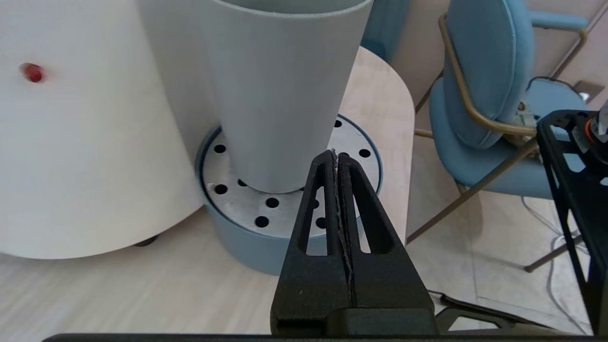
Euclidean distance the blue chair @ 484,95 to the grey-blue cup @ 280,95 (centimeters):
62.9
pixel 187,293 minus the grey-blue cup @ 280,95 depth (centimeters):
7.0
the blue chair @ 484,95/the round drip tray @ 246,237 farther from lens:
blue chair
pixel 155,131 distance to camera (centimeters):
15.3
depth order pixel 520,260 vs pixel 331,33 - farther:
pixel 520,260
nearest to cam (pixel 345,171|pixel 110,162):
pixel 345,171
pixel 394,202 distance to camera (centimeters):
24.9
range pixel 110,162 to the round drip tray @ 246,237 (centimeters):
7.8
